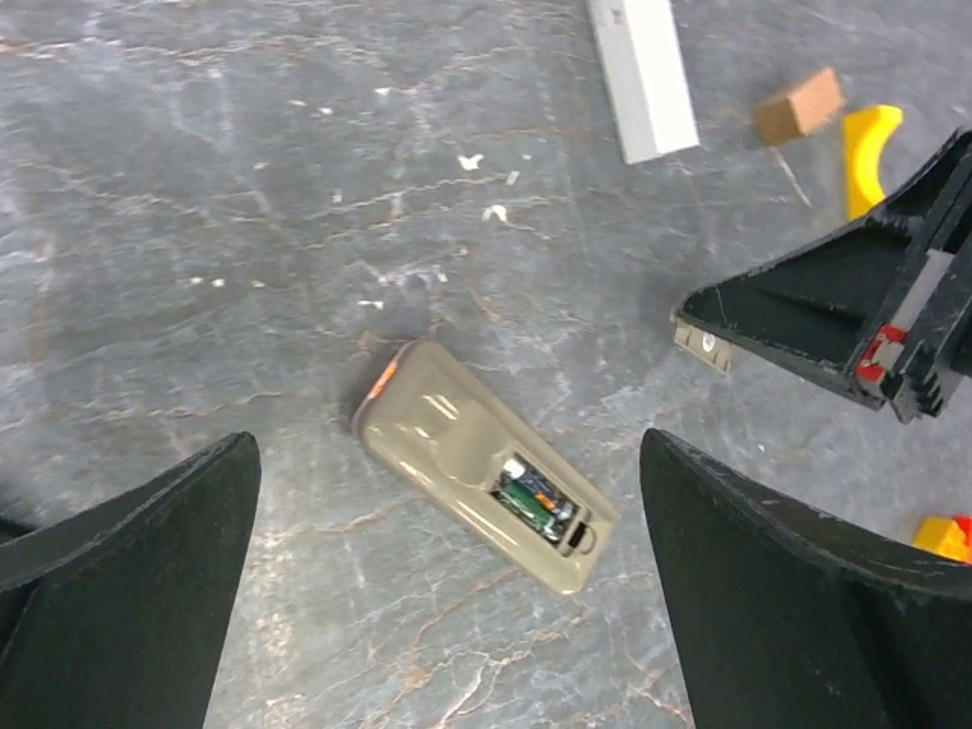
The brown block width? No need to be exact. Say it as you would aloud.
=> Three centimetres
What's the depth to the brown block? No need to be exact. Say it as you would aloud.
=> Thirty-seven centimetres
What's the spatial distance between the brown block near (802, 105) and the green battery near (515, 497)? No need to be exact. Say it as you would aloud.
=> Twenty-eight centimetres
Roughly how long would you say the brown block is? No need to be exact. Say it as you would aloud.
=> Five centimetres
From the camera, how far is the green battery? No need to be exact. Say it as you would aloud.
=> Twenty-seven centimetres
